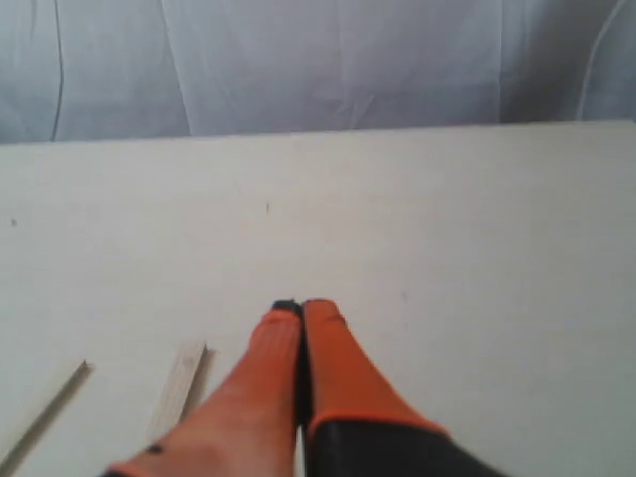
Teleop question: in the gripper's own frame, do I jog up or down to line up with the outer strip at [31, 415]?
Down.

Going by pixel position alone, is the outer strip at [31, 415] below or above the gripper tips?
Below.

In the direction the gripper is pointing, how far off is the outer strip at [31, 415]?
About 168 mm.

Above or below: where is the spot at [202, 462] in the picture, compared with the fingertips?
Below.

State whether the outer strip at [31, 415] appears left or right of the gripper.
Left.

